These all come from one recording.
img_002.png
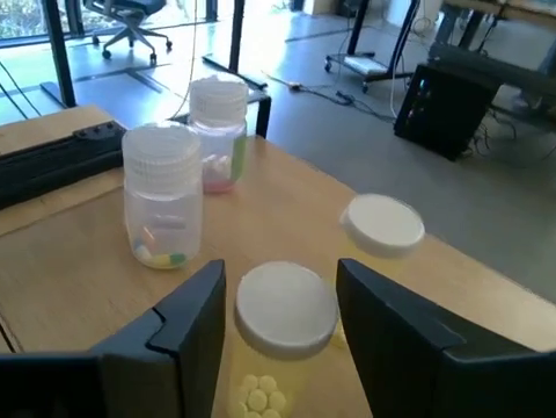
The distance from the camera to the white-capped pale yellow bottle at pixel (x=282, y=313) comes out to 92 millimeters.
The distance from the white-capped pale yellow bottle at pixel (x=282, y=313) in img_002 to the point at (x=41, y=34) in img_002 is 3910 millimeters.
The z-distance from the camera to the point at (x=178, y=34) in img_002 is 3667 millimeters.
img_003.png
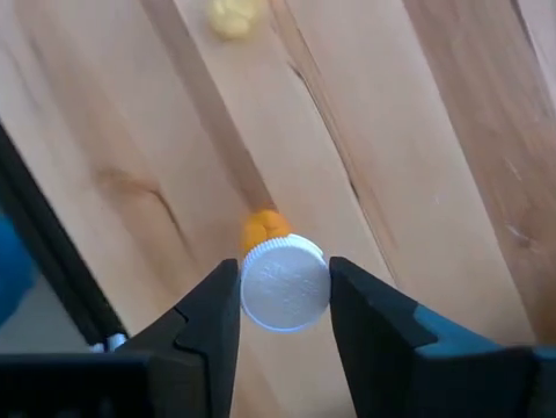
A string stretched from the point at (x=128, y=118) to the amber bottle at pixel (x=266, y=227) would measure 79 millimeters.
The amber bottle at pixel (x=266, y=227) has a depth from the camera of 161 millimeters.
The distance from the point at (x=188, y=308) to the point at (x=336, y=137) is 121 millimeters.
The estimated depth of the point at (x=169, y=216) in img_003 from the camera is 175 millimeters.
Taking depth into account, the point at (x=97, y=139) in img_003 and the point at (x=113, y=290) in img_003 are 74 millimeters apart.
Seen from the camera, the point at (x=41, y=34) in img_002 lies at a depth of 3060 millimeters.
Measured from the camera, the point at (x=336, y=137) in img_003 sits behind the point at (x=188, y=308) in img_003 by 100 millimeters.
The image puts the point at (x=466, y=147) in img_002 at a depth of 2506 millimeters.
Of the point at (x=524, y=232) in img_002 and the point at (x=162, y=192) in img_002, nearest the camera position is the point at (x=162, y=192) in img_002.
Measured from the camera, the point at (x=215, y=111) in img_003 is 167 millimeters away.
